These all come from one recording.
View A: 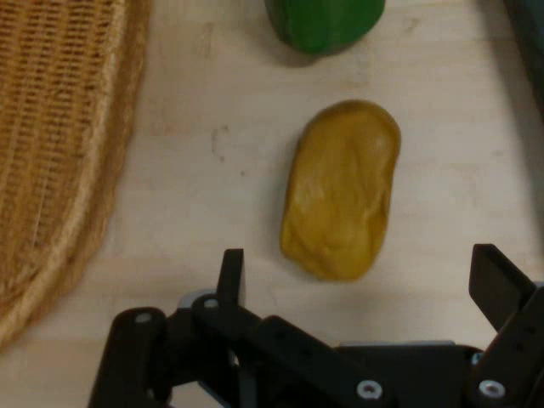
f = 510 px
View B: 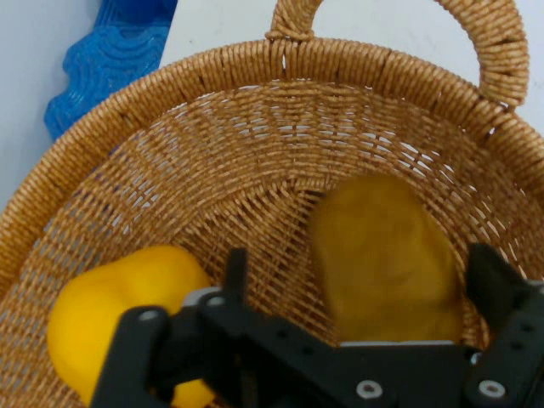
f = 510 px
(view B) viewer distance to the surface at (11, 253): 0.25 m.
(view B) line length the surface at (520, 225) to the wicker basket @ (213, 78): 0.16 m.
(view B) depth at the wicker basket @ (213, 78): 0.26 m.
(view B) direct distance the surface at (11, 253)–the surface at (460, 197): 0.22 m.
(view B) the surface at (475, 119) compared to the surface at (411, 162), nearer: The surface at (475, 119).
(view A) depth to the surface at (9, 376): 0.32 m.
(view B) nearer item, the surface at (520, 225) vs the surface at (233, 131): The surface at (520, 225).
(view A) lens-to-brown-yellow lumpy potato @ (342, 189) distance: 0.26 m.
